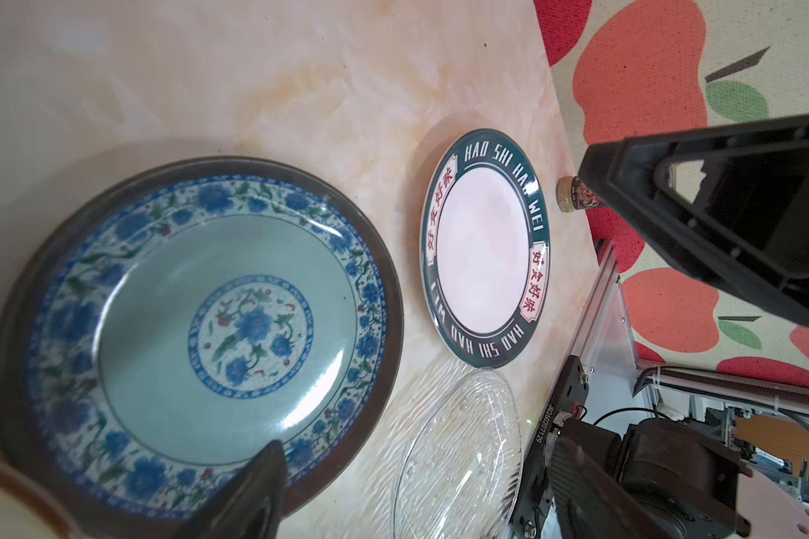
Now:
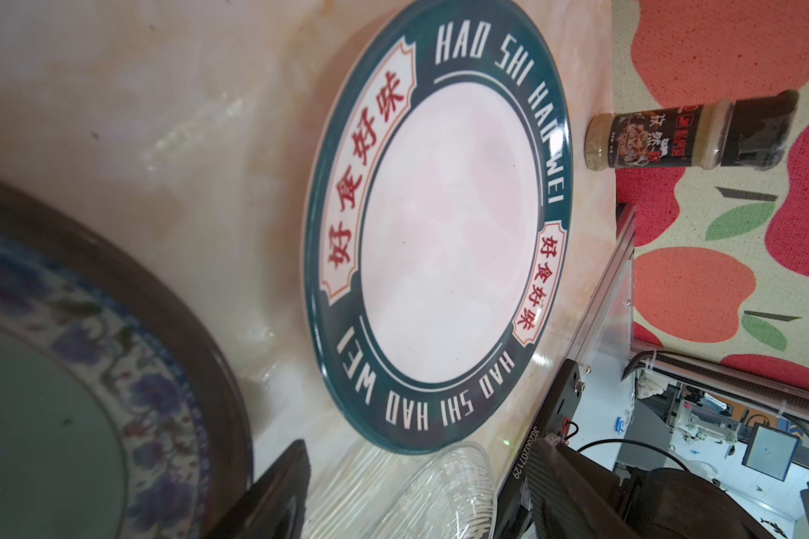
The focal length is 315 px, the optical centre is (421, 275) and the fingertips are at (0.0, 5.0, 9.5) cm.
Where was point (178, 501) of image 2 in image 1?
[373, 346]
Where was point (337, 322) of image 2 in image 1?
[430, 275]
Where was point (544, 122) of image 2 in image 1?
[524, 183]
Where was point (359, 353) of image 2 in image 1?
[437, 296]
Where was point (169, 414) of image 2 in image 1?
[373, 303]
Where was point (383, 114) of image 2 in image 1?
[445, 184]
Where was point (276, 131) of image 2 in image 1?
[403, 194]
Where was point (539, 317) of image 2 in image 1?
[538, 304]
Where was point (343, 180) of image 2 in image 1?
[432, 212]
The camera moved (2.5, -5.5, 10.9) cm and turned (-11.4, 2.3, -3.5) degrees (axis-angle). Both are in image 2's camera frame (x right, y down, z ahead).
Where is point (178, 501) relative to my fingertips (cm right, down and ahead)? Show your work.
Same point in image 1: (373, 346)
Lens distortion: small
Corrected for the turn = (373, 346) rotated by (11.4, -2.3, 3.5) degrees = (359, 279)
Shift in y = 279 - 501 = -222 px
Pixels from centre = 279 - 275 = 4 px
Depth = (focal length * move down - pixels from centre * move ahead) / shift = (315 * (-5.5) - 4 * 10.9) / (-222) = (-1732.5 - 43.6) / (-222) = -1776.1 / (-222) = 8.0 cm
Right of the camera: about -6.1 cm
Down from the camera: about 5.4 cm
Offset = (right, down, depth) - fingertips = (-6.1, 5.4, 8.0) - (0.0, 5.0, 9.5) = (-6.1, 0.4, -1.5) cm
Between the fingers? no
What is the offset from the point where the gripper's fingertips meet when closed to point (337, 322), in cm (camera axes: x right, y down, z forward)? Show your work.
Same point in image 1: (430, 275)
Lens distortion: small
Corrected for the turn = (430, 275) rotated by (11.4, -2.3, 3.5) degrees = (419, 212)
Shift in y = 212 - 322 = -110 px
Pixels from centre = 212 - 275 = -63 px
Depth = (focal length * move down - pixels from centre * move ahead) / shift = (315 * (-5.5) - (-63) * 10.9) / (-110) = (-1732.5 - (-686.7)) / (-110) = -1045.8 / (-110) = 9.5 cm
Right of the camera = (x - centre x) * depth / focal length = (337 - 421) * 9.5 / 315 = -2.5 cm
Down from the camera = (y - centre y) * depth / focal length = (322 - 275) * 9.5 / 315 = 1.4 cm
Offset = (right, down, depth) - fingertips = (-2.5, 1.4, 9.5) - (0.0, 5.0, 9.5) = (-2.5, -3.6, 0.0) cm
Between the fingers? no
